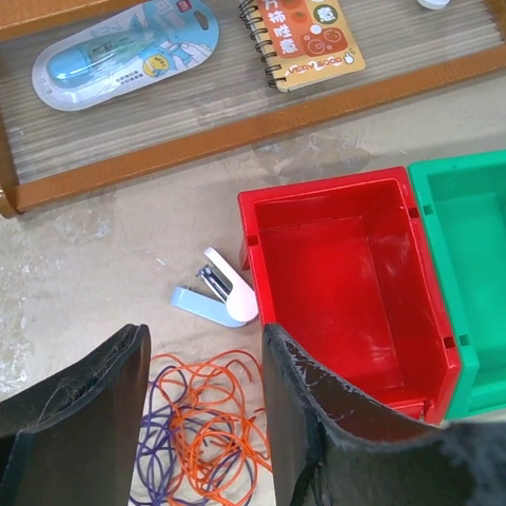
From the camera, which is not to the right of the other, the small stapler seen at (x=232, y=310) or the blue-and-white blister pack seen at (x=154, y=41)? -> The blue-and-white blister pack
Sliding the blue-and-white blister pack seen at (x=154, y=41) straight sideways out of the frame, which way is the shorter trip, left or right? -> Left
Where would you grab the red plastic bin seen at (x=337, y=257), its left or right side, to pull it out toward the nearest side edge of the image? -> Right
